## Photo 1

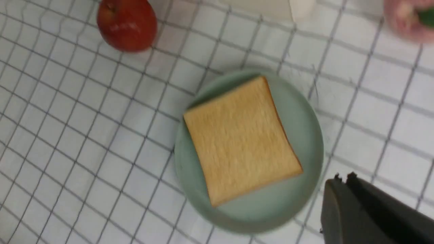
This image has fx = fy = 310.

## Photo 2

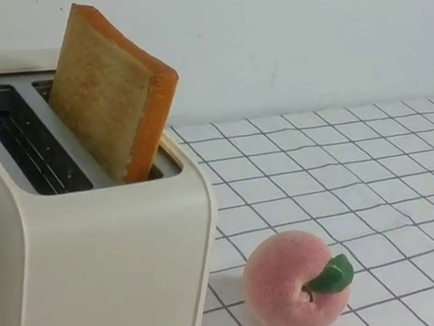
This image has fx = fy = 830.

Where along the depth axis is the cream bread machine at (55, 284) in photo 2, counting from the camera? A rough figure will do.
43 centimeters
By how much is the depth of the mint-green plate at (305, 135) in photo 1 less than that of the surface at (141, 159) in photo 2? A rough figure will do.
10 centimeters
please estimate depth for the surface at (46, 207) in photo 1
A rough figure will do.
49 centimeters
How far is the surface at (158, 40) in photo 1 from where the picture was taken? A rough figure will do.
48 centimeters
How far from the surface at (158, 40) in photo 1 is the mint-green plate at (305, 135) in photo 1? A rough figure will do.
27 centimeters
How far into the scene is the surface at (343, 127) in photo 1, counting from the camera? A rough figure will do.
37 centimeters
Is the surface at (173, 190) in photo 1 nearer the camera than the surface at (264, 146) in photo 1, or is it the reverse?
the surface at (264, 146) in photo 1
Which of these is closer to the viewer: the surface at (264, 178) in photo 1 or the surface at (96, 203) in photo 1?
the surface at (264, 178) in photo 1
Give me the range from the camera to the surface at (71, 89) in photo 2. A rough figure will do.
52 centimeters
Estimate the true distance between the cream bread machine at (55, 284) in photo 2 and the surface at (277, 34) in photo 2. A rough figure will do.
54 centimeters
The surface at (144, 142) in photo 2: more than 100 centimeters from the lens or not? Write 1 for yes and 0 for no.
0
